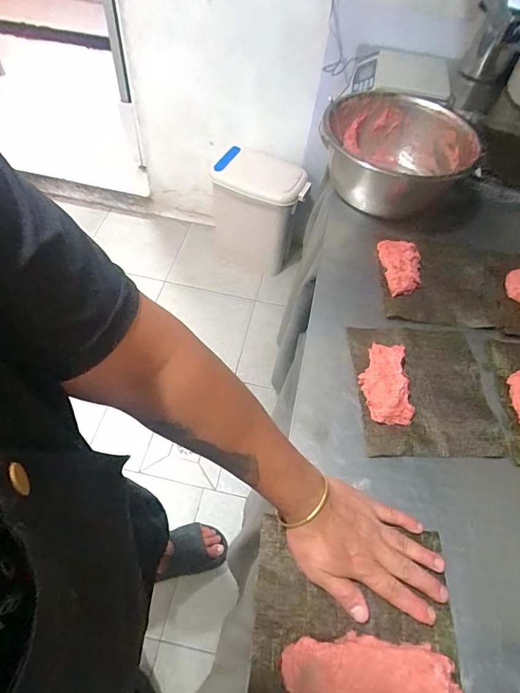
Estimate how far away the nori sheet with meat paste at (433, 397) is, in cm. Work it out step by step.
Endpoints: (362, 420), (498, 421)
Actual size: about 19.0 cm
Apparent size = sqrt((498 - 362)^2 + (421 - 420)^2) = 136 px
Focal length: about 410 px
Depth = focal length * actual size / apparent size = 410 * 19.0 / 136 = 57.3 cm
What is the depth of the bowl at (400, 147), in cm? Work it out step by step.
Endpoints: (323, 143), (480, 143)
Actual size: about 31.4 cm
Apparent size = 480 - 323 = 157 px
Depth = focal length * actual size / apparent size = 410 * 31.4 / 157 = 82.0 cm
